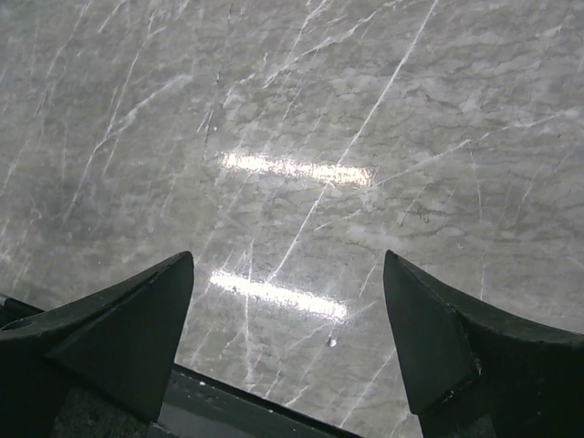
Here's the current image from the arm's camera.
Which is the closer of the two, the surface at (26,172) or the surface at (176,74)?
the surface at (176,74)
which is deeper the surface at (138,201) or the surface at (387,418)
the surface at (138,201)
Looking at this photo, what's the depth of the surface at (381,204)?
about 12.3 in
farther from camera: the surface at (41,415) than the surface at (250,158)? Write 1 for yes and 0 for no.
0
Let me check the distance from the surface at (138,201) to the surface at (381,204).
about 10.9 in
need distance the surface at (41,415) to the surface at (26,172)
about 21.3 in
